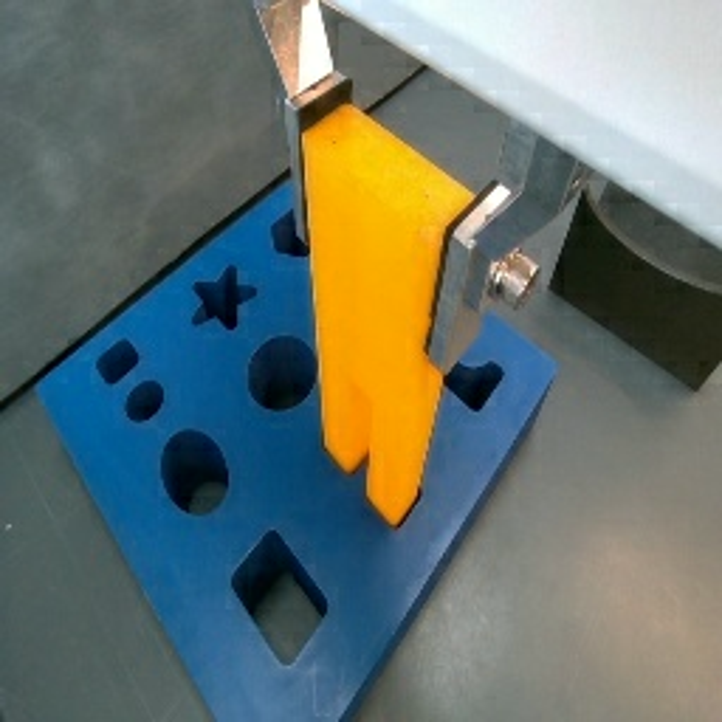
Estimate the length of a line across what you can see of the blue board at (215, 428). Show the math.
Real span ≈ 23.3 cm
Edges: (84, 347), (438, 568)
Apparent span = sqrt((438 - 84)^2 + (568 - 347)^2) = 417 px
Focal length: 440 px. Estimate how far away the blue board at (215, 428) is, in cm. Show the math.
Distance = focal length * real span / apparent span = 440 * 23.3 / 417 = 24.6 cm
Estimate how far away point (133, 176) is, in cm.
35.9
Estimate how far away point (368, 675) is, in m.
0.191
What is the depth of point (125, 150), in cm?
35.5
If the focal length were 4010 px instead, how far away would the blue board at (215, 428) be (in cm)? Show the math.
Distance = focal length * real span / apparent span = 4010 * 23.3 / 417 = 224.1 cm
